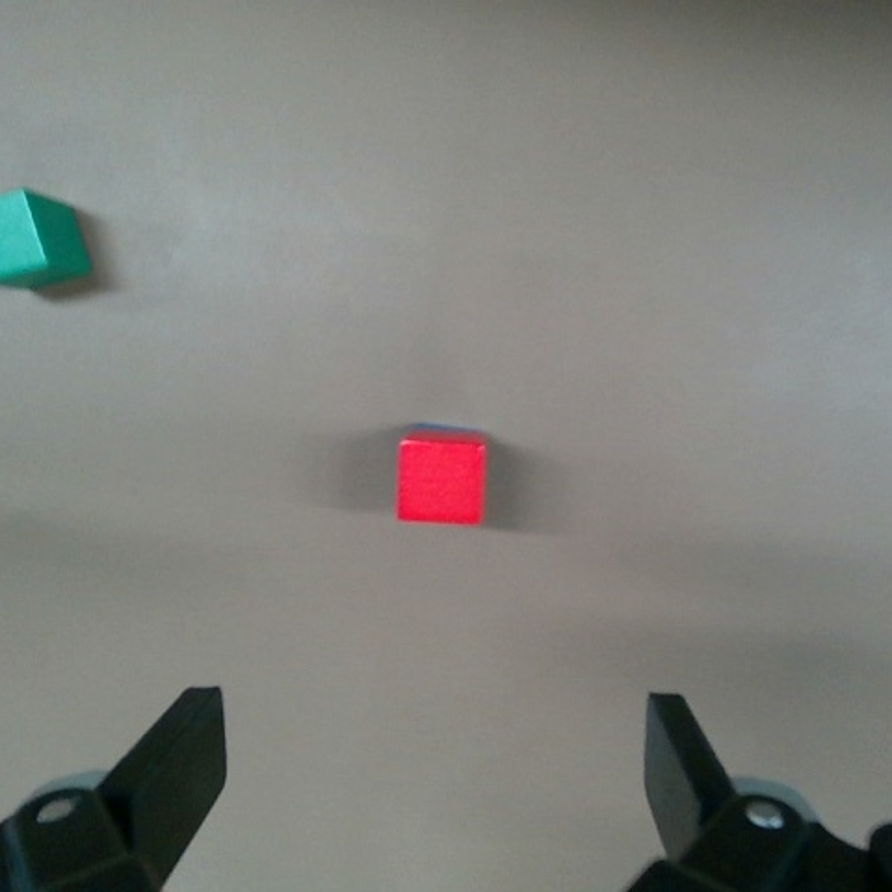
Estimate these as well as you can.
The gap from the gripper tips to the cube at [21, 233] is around 44.9 cm.
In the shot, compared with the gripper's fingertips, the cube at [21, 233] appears higher.
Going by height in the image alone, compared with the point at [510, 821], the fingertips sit higher.
